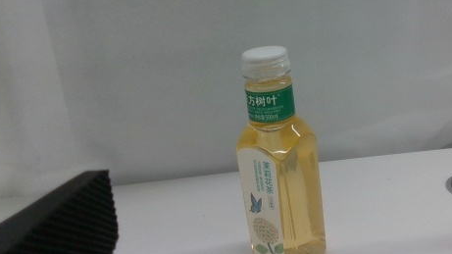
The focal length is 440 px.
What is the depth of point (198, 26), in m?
0.56
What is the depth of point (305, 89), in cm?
59.4
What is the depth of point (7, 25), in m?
0.55
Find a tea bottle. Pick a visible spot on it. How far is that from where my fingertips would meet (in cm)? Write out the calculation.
Where the fingertips would meet: at (303, 202), depth ~ 11.9 cm
Tea bottle: at (276, 187), depth ~ 36.0 cm
Ahead = object depth - fingertip depth = 36.0 - 11.9 = 24.1 cm
Right of the fingertips ~ -0.8 cm
Down from the fingertips ~ 5.3 cm
Total distance = sqrt(ahead**2 + right**2 + down**2) = sqrt(24.1**2 + (-0.8)**2 + 5.3**2) = 24.7 cm
